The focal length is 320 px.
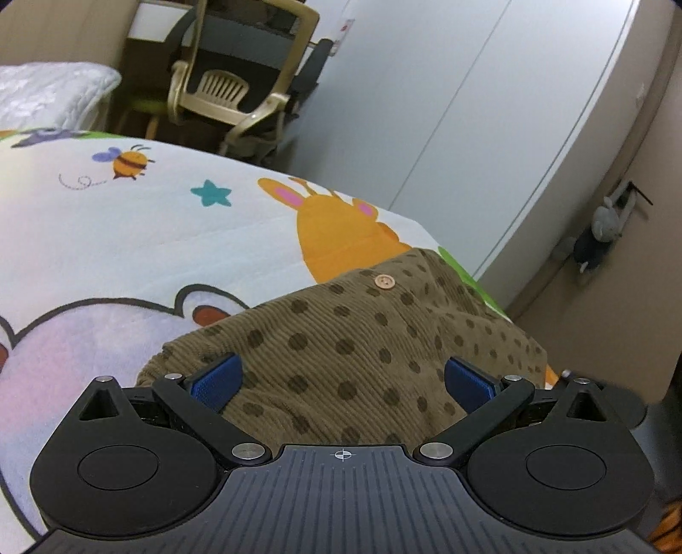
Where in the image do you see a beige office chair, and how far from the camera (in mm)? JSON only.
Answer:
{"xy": [239, 85], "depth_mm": 954}

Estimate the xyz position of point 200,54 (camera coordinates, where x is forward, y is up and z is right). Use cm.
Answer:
(92.1, 89.4, -56.3)

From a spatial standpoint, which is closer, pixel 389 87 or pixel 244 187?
pixel 244 187

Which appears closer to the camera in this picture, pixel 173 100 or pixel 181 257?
pixel 181 257

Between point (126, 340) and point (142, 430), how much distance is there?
0.126 meters

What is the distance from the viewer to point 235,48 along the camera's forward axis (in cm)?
100.8

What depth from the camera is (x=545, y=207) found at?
0.737m

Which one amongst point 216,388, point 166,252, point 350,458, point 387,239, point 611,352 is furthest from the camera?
point 611,352

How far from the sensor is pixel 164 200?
0.882ft

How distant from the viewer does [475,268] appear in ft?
2.722

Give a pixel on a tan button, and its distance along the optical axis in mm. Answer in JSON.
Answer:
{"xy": [384, 281], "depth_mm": 228}

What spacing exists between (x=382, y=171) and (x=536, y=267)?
0.710m

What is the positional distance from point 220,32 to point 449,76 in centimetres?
90.3

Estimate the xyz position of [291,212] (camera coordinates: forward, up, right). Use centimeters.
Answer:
(36.3, 8.0, -6.0)

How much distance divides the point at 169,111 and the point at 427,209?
1.003m

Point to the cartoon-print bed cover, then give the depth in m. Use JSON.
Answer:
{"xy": [128, 239], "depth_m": 0.212}

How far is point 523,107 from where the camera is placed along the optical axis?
2.181ft

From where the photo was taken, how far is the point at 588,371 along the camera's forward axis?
0.957 metres

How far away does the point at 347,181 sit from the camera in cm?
122.0

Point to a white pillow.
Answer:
(47, 94)

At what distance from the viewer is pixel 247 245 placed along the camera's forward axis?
11.07 inches

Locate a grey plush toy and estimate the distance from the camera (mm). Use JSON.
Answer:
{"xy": [601, 230], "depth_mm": 831}
